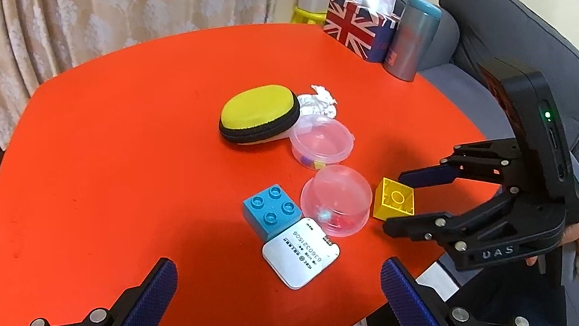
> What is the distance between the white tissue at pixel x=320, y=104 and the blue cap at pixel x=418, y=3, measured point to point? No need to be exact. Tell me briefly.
Somewhere around 28 cm.
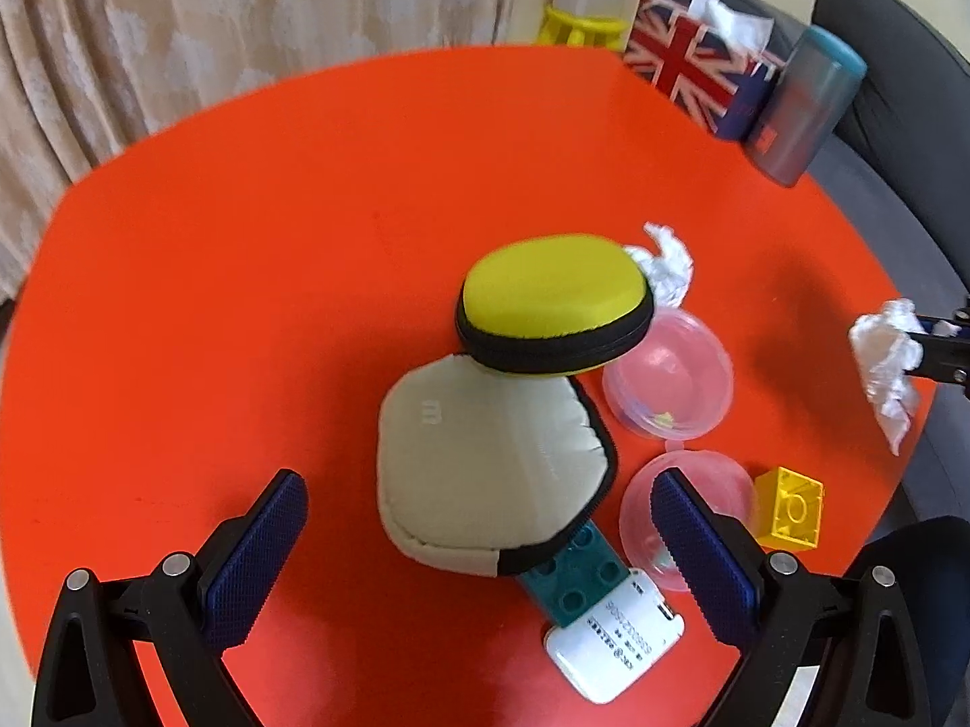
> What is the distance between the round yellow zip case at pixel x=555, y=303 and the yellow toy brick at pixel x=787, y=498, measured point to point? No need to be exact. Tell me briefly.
Somewhere around 13 cm.
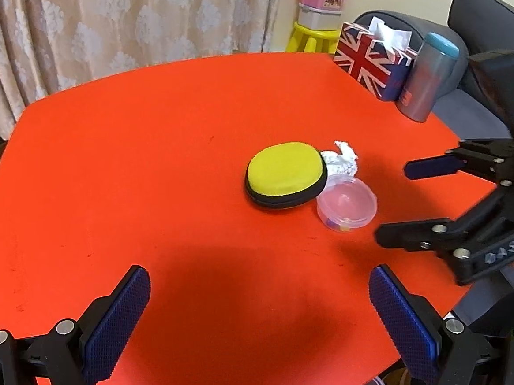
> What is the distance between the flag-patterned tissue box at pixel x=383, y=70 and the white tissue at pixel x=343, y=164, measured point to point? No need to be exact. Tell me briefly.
Somewhere around 27 cm.
